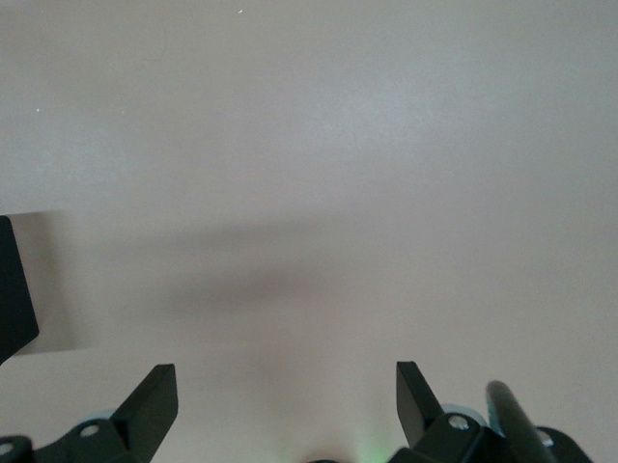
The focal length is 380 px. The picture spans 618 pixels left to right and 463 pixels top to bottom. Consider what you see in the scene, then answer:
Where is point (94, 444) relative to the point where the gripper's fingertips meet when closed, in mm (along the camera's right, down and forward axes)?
(-47, -4, -66)

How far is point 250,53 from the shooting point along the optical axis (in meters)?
0.568

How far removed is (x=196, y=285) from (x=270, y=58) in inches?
15.41

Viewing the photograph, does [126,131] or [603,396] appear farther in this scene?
[603,396]

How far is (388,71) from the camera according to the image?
565 millimetres

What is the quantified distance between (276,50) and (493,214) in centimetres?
42.8

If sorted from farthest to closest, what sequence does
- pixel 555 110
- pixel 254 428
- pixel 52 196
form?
pixel 254 428 → pixel 52 196 → pixel 555 110

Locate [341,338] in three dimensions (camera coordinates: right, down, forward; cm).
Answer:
(5.2, 18.4, 65.2)

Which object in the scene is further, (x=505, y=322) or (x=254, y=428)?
(x=254, y=428)

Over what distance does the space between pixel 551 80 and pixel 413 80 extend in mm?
207

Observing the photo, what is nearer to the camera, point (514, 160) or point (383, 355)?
point (514, 160)

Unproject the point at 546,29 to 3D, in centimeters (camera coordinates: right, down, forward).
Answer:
(34.5, -30.0, 54.4)

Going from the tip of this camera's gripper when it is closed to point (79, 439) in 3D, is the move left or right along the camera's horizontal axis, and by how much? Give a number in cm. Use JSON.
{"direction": "left", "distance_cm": 5.2}

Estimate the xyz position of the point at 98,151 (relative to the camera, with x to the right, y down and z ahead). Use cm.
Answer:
(-34.8, -13.3, 60.7)

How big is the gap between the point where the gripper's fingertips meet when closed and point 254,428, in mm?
621

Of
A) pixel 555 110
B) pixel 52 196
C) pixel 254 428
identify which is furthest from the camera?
pixel 254 428

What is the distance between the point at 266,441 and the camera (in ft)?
2.294

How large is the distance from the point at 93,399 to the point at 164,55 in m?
0.631

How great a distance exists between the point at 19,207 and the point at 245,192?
39.1cm

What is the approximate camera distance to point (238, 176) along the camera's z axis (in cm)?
60.5

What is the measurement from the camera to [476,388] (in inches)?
25.95

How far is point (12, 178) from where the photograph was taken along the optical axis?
0.621 meters

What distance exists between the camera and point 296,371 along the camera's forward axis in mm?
668

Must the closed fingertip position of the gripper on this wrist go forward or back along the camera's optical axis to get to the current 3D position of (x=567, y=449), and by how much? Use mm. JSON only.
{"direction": "back", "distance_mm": 71}

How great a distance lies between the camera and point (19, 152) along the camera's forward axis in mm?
612

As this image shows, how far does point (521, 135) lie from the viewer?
0.574m

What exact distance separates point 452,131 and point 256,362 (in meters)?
0.510
